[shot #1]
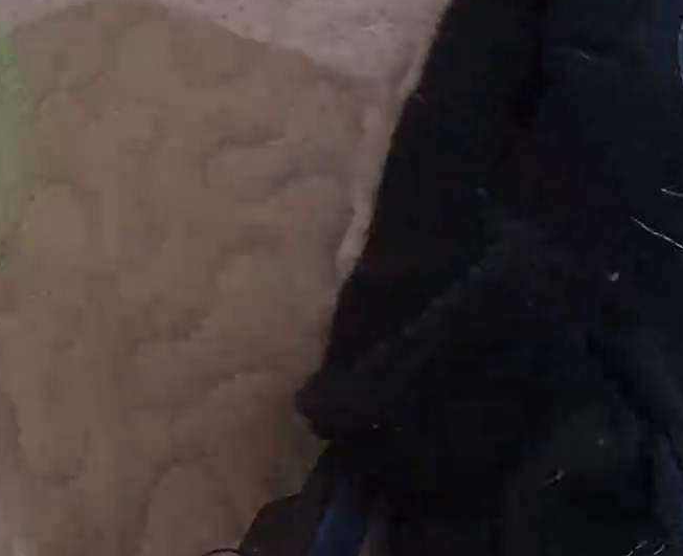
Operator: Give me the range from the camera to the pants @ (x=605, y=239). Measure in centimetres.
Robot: It's 12.9 cm away.
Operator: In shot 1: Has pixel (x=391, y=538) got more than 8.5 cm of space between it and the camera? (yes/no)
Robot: yes
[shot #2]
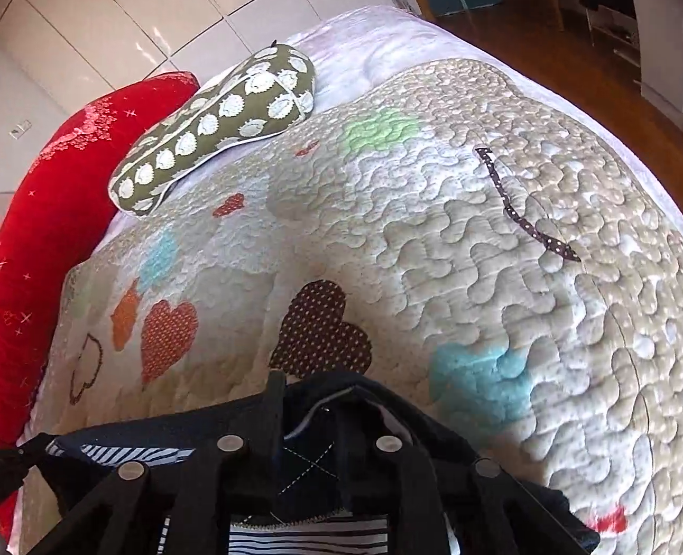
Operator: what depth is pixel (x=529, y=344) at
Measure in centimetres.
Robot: 14.1 cm from the camera.
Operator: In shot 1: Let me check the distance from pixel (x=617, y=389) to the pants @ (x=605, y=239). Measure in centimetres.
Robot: 3.5 cm
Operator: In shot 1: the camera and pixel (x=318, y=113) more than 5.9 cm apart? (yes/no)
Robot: yes
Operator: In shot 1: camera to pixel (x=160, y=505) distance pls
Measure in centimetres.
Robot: Its depth is about 11.2 cm.
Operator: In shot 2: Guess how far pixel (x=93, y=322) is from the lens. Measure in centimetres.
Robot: 40.8 cm, roughly.
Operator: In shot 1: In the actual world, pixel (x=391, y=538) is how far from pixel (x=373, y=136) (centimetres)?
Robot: Straight line: 8.7 cm.
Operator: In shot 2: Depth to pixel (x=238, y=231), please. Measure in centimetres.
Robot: It's roughly 31.9 cm from the lens.
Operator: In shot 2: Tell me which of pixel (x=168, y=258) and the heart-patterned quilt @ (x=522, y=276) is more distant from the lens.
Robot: Pixel (x=168, y=258) is deeper.
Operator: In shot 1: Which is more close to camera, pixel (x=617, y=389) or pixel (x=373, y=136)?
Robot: Pixel (x=617, y=389) is closest.
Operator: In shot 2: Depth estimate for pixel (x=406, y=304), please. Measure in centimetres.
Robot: Depth: 19.0 cm.
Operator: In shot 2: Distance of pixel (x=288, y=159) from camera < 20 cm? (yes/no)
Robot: no
